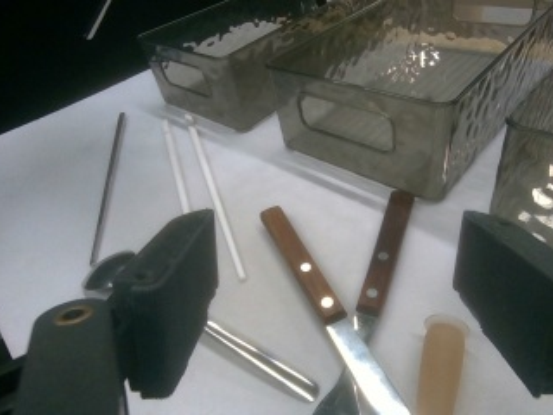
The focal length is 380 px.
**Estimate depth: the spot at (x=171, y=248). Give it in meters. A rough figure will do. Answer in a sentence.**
The spot at (x=171, y=248) has a depth from the camera of 0.08 meters.

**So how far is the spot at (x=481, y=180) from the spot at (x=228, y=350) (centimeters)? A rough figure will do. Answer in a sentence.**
The 3D distance between the spot at (x=481, y=180) and the spot at (x=228, y=350) comes to 21 centimeters.

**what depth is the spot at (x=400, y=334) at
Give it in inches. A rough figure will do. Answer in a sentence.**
The estimated depth of the spot at (x=400, y=334) from the camera is 8 inches.

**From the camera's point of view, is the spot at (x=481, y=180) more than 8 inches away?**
yes

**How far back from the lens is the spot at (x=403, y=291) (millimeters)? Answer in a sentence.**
The distance between the lens and the spot at (x=403, y=291) is 209 millimeters.

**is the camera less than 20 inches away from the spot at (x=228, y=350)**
yes

